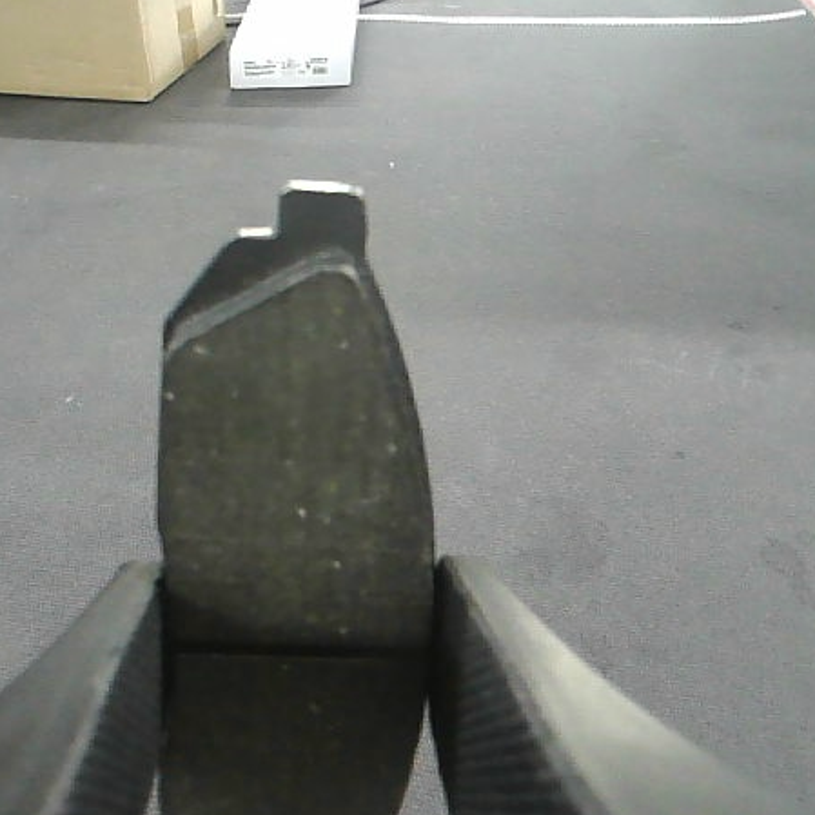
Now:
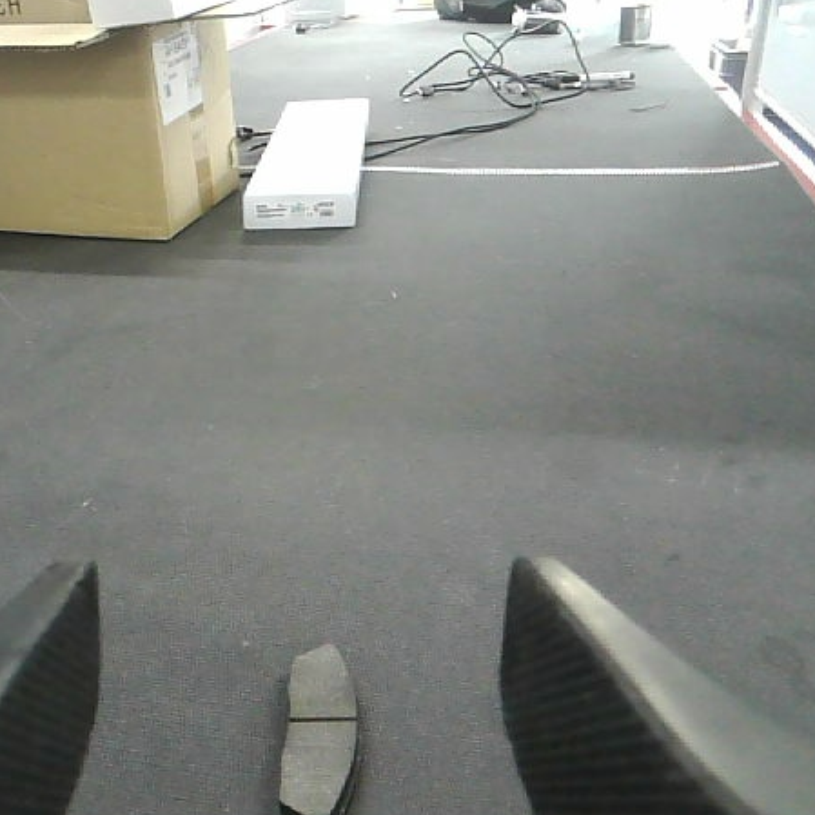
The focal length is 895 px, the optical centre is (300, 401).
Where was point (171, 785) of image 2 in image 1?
hidden
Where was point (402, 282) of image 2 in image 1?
[400, 150]
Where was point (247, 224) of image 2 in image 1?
[234, 82]
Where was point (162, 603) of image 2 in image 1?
[151, 506]
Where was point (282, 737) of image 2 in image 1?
hidden
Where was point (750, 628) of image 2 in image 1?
[752, 531]
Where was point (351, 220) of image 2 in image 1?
[346, 78]
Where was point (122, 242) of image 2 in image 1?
[100, 103]
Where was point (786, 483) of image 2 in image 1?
[797, 374]
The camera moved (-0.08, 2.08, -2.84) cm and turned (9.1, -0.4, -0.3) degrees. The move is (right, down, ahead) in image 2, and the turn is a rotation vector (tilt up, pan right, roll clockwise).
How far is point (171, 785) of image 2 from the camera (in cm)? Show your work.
Same point in image 1: hidden, so can't triangulate
Depth ≈ 40.7 cm
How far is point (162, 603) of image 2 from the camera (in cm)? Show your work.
Same point in image 1: (151, 506)
Lens distortion: small
Corrected for the turn = (151, 506) rotated by (-9.1, 0.4, 0.3) degrees = (152, 653)
Disparity in y = 653 − 603 = 50 px
Pixels from centre = 653 − 401 = 252 px
Depth = (focal length × move down − pixels from centre × move ahead) ÷ disparity = (895 × 2.08 − 252 × (-2.84)) ÷ 50 = (1861.6 − (-715.68)) ÷ 50 = 2577.28 ÷ 50 = 51.5 cm
